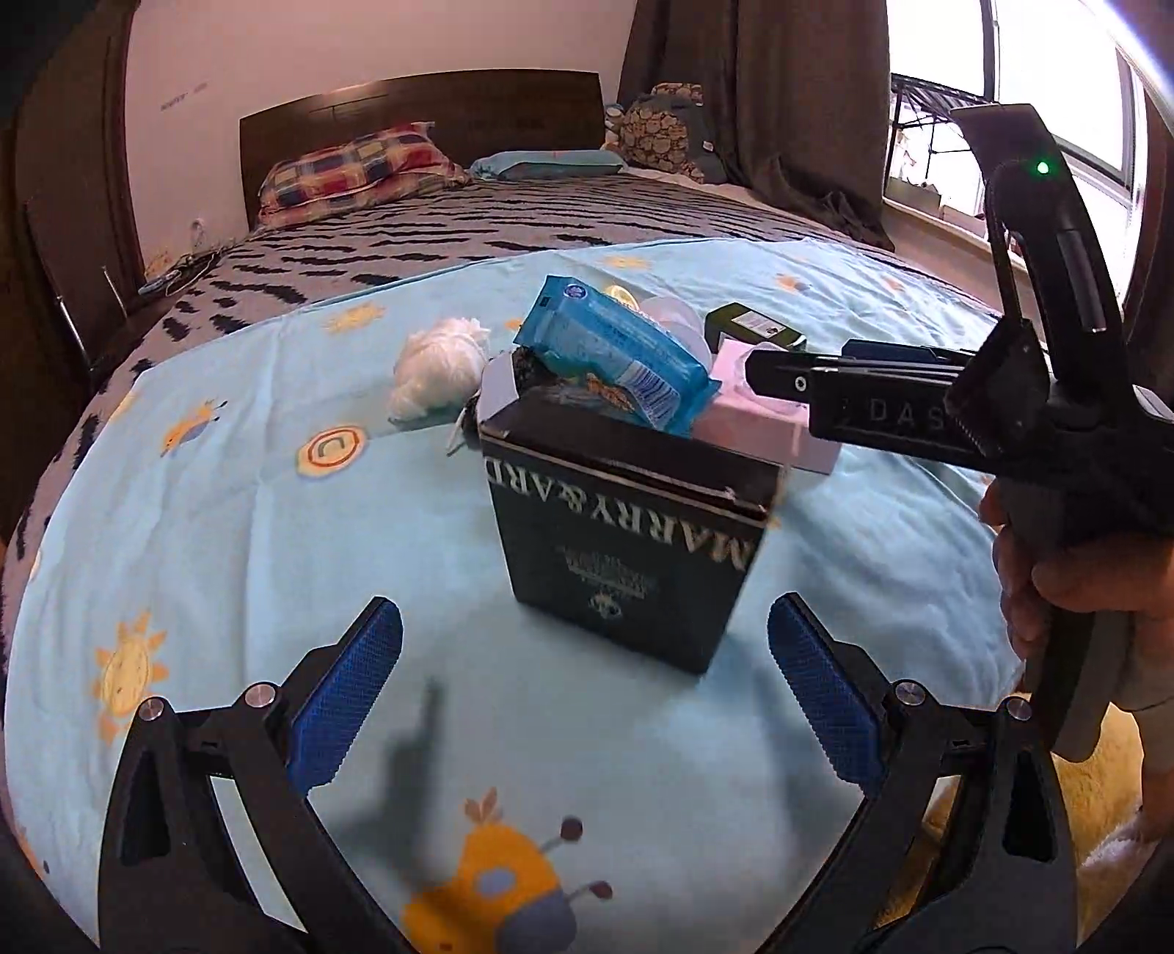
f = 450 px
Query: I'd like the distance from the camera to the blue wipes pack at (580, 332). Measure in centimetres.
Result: Roughly 19.4 centimetres.
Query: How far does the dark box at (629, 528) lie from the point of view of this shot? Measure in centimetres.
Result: It's roughly 10.2 centimetres from the lens.
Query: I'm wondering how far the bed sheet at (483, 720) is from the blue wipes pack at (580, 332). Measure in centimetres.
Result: Roughly 15.8 centimetres in a straight line.
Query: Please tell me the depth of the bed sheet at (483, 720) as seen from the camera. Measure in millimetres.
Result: About 117 millimetres from the camera.
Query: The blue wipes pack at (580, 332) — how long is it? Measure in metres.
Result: I make the blue wipes pack at (580, 332) about 0.093 metres.
